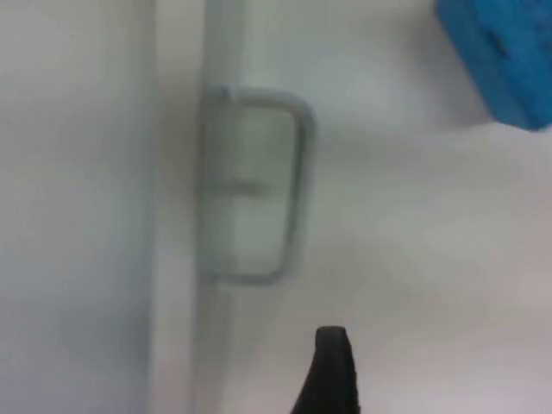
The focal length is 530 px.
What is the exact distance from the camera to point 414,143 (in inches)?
7.97

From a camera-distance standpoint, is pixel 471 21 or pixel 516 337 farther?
pixel 516 337

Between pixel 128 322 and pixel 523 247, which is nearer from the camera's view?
pixel 523 247

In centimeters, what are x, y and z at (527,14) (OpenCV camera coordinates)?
(6.6, -5.4, 14.1)

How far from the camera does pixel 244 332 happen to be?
235mm

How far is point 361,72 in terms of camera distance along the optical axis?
199 millimetres

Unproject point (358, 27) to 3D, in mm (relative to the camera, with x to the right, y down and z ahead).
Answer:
(29, -69, 195)

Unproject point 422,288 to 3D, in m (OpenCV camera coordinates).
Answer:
(0.058, 0.029, 0.217)

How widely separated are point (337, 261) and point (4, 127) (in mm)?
154

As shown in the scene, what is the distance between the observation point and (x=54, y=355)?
0.831ft

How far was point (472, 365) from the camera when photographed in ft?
0.73

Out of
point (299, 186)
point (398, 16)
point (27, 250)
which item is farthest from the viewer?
point (27, 250)

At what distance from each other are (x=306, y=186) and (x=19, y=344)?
15.9 centimetres

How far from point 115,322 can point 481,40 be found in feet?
0.62

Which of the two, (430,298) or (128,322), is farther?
(128,322)

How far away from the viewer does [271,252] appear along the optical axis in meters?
0.22

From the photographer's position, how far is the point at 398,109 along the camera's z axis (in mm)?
200

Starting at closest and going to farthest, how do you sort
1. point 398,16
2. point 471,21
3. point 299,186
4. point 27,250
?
1. point 471,21
2. point 398,16
3. point 299,186
4. point 27,250

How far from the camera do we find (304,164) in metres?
0.21

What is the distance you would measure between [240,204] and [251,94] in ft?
0.15

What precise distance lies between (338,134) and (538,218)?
82 millimetres

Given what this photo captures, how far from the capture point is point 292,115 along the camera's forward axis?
0.21 m

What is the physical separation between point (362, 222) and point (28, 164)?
146 mm
